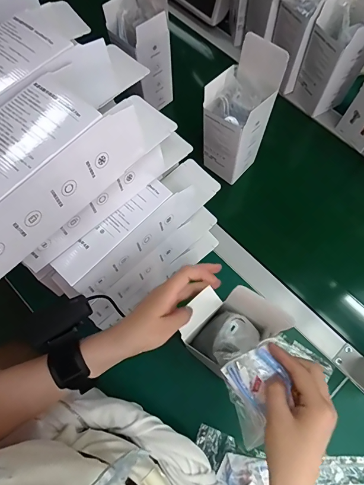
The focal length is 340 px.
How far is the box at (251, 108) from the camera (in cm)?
55.7
